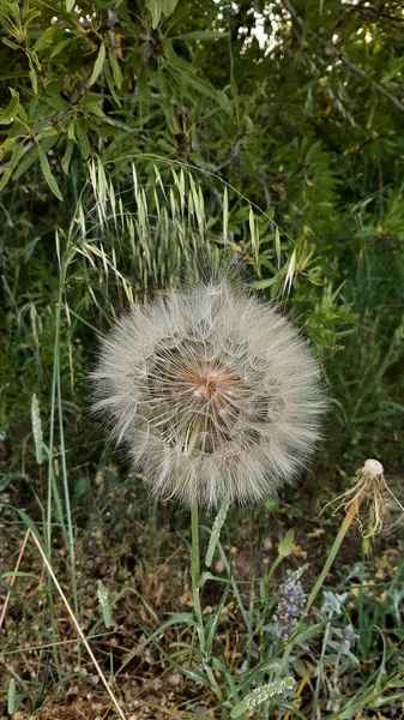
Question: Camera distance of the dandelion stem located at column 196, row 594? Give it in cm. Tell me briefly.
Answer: Roughly 43.8 cm.

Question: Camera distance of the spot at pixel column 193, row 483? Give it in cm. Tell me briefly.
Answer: Roughly 44.3 cm.

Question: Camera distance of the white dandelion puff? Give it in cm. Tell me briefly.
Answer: Roughly 44.8 cm.

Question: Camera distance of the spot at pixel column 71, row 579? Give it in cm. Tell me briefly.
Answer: Roughly 54.4 cm.

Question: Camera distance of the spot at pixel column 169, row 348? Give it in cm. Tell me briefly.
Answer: Roughly 46.3 cm.

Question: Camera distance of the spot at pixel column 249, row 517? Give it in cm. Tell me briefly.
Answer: Roughly 58.9 cm.

